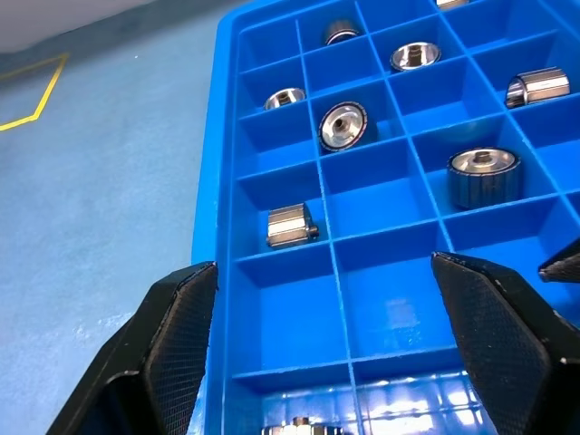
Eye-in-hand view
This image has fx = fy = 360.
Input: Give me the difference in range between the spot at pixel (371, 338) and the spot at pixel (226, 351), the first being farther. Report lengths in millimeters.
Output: It's 22 millimeters farther away.
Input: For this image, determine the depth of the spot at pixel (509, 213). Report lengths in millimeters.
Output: It's 151 millimeters away.
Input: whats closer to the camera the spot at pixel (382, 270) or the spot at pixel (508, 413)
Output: The spot at pixel (508, 413) sits closer.
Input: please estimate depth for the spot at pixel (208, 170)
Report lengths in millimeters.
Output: Somewhere near 181 millimeters.
